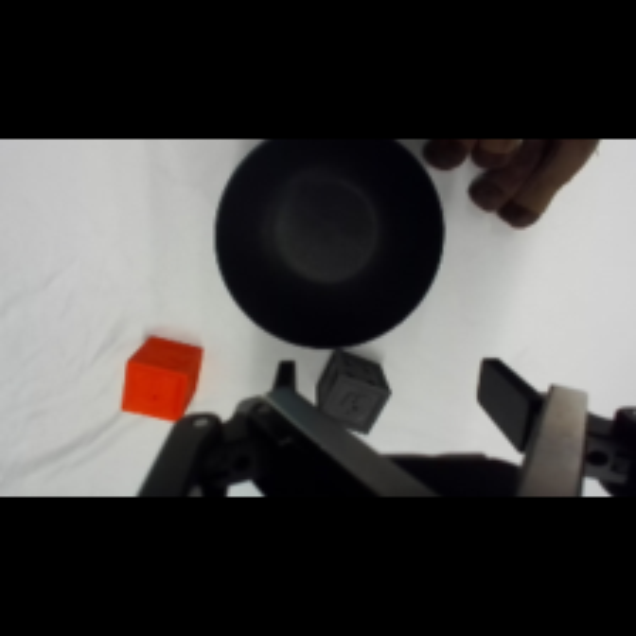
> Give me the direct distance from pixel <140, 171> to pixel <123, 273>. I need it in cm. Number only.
9.6
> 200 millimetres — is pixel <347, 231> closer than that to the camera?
No.
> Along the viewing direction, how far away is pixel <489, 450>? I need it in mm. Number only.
423
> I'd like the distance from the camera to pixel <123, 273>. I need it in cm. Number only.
32.8
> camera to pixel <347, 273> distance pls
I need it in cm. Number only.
33.5
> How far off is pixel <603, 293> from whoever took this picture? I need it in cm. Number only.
35.6
